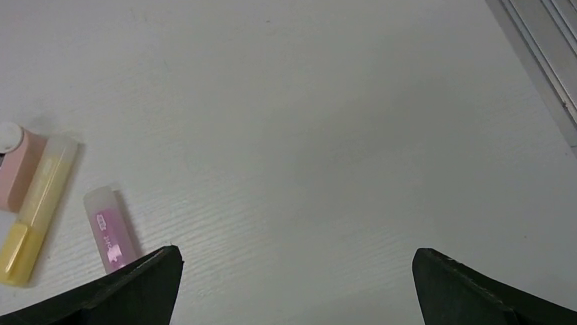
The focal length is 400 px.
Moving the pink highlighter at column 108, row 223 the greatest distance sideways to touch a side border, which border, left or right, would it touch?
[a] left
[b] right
[b]

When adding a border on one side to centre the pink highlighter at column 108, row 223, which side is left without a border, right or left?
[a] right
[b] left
[a]

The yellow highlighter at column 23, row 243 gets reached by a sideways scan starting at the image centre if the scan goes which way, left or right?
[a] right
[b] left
[b]

